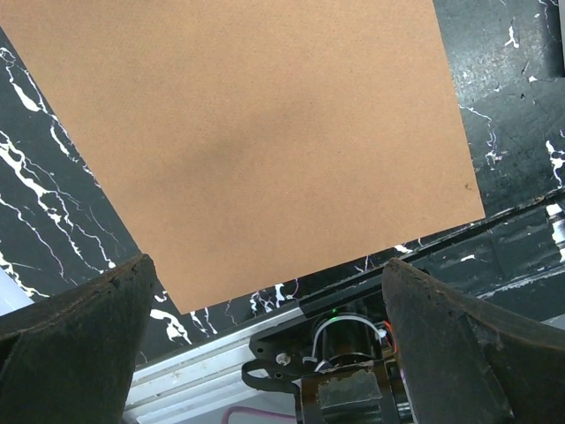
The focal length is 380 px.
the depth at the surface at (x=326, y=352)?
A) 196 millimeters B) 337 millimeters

B

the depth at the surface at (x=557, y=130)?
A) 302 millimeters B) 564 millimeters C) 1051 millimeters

A

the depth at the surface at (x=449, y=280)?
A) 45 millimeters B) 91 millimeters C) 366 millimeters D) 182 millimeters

C

